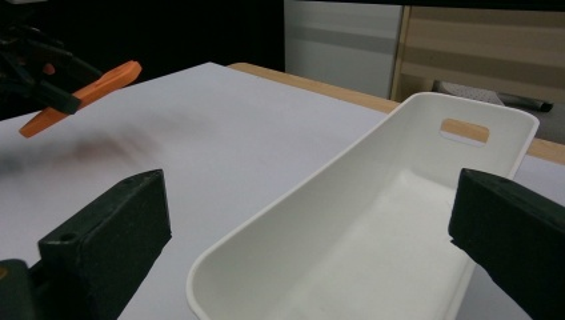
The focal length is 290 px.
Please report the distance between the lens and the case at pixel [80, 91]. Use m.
Looking through the camera, the case at pixel [80, 91] is about 0.348 meters away.
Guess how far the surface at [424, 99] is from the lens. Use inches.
The surface at [424, 99] appears at a camera distance of 11.0 inches.
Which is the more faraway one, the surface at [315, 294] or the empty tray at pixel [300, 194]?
Of the surface at [315, 294] and the empty tray at pixel [300, 194], the one with the larger depth is the surface at [315, 294].
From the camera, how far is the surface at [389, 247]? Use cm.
Measured from the camera, the surface at [389, 247] is 24.4 centimeters away.
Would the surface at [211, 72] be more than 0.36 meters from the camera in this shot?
yep
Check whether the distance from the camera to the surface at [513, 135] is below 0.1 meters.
nope
